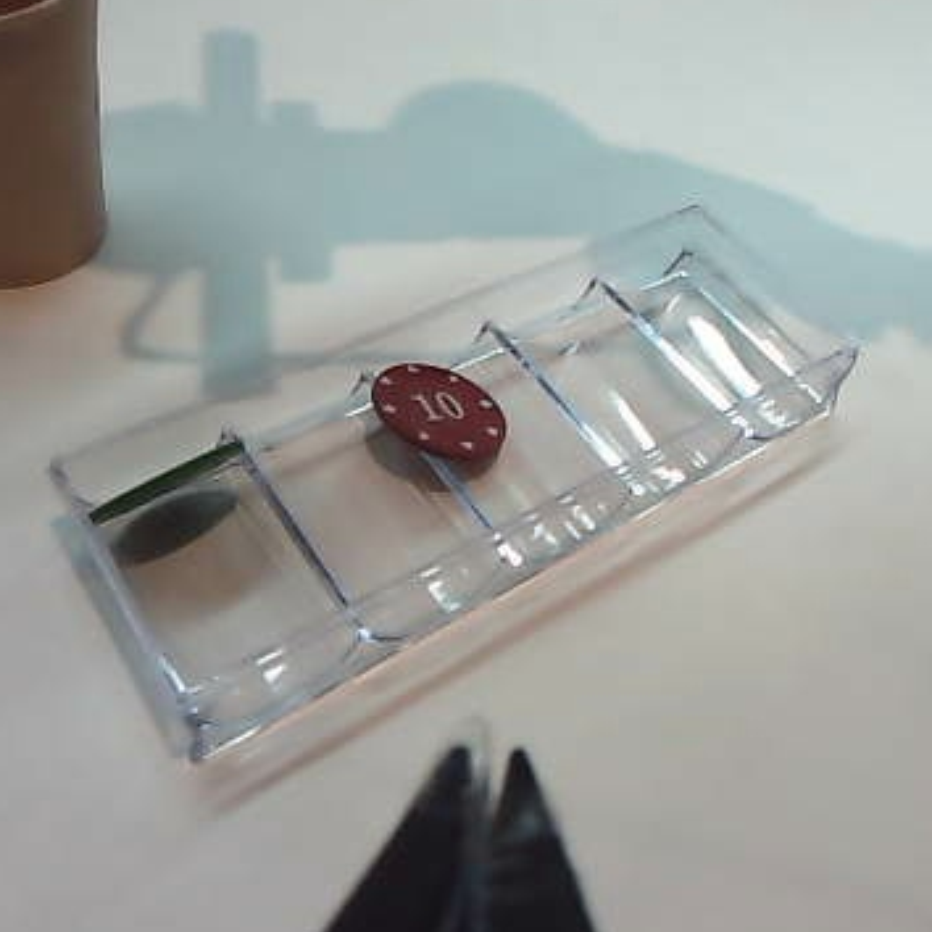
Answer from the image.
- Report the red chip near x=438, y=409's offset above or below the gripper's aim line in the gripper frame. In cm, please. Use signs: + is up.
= -10.2
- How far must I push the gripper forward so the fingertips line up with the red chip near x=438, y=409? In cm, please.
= 21.1
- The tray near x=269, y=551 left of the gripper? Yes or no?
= Yes.
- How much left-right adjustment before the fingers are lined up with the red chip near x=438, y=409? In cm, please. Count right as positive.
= -3.7
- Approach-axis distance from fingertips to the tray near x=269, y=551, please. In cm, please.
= 16.6
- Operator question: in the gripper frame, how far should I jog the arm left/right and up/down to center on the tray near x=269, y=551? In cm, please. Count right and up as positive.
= -7.4, -11.5
